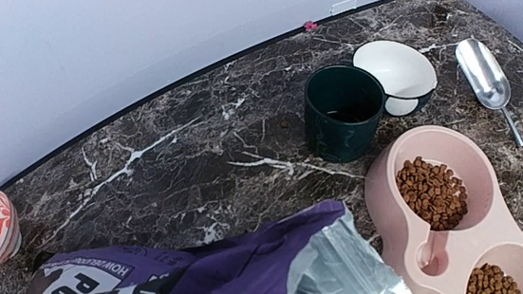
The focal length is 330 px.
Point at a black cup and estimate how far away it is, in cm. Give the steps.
Position in the image: (345, 96)
Edges: (345, 65), (345, 161)
Span in pixels = 161 - 65 = 96 px
Actual span: about 11.1 cm
Depth = focal length * actual span / span in pixels = 330 * 11.1 / 96 = 38.2 cm
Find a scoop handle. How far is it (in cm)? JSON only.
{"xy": [509, 119], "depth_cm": 38.6}
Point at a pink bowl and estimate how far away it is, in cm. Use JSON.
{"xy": [436, 262], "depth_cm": 27.3}
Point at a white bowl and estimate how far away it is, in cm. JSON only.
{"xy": [401, 69], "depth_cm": 40.0}
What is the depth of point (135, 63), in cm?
44.1
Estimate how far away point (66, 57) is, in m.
0.37
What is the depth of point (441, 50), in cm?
47.1
